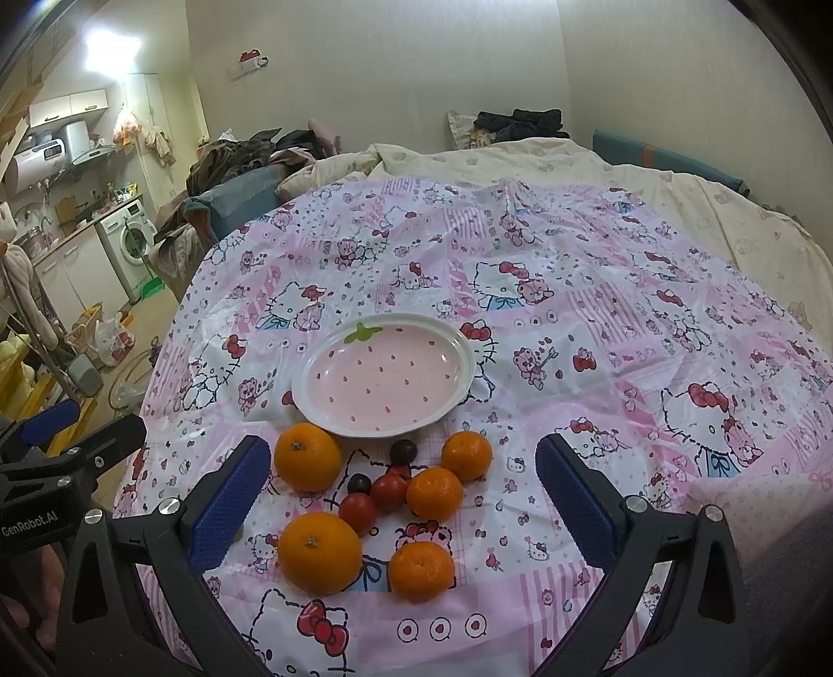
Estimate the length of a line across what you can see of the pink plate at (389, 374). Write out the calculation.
Real size ≈ 19.7 cm
Edges: (292, 391), (474, 359)
Apparent size = √((474 - 292)² + (391 - 359)²) = 185 px
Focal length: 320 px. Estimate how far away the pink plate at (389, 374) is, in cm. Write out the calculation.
Depth = focal length · real size / apparent size = 320 · 19.7 / 185 = 34.1 cm
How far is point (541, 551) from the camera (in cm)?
18.3
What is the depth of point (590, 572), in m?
0.158
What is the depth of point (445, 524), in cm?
22.4
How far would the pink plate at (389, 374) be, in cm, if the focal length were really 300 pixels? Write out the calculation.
Depth = focal length · real size / apparent size = 300 · 19.7 / 185 = 31.9 cm
